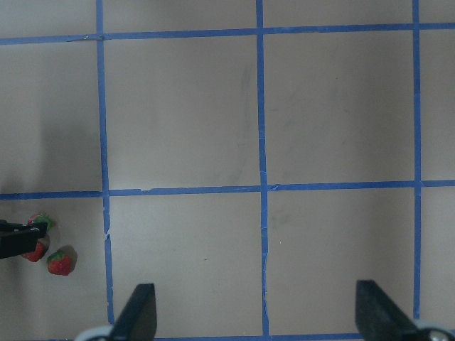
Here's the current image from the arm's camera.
distance from fingertips to the strawberry seen at (59, 261): 42.4 cm.
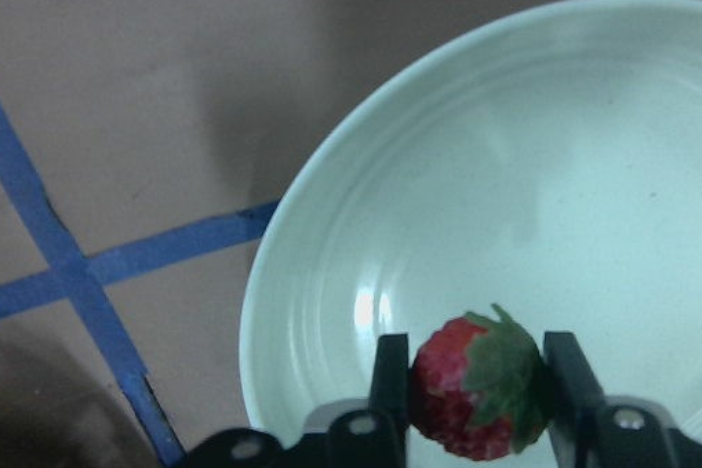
distance from fingertips to the plate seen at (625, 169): 7.4 cm.
